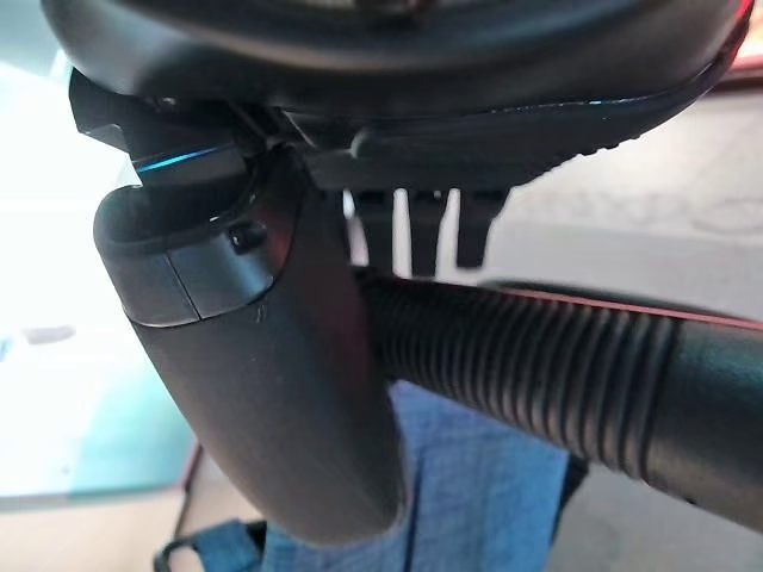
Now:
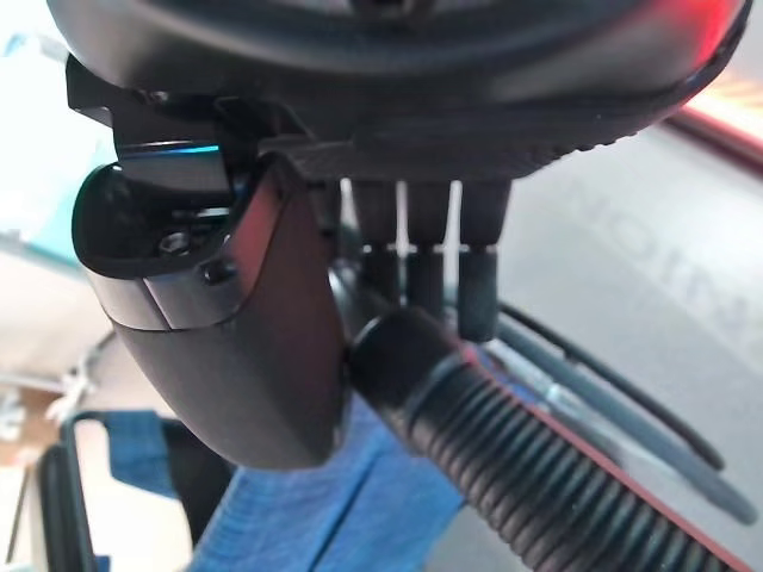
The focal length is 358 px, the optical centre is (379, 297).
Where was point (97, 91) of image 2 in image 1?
on the gripper
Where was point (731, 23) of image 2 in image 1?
on the gripper
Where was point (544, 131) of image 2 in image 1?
on the gripper
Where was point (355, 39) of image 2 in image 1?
on the gripper
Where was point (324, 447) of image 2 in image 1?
on the gripper
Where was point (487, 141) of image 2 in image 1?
on the gripper
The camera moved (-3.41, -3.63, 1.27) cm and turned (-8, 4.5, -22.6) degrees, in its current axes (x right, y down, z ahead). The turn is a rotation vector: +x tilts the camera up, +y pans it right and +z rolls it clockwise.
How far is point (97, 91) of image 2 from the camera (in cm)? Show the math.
In image 1: it moves with the camera, so can't triangulate
Depth by eye ≈ 5.3 cm
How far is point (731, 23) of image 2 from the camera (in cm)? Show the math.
In image 1: it moves with the camera, so can't triangulate
Depth by eye ≈ 5.3 cm
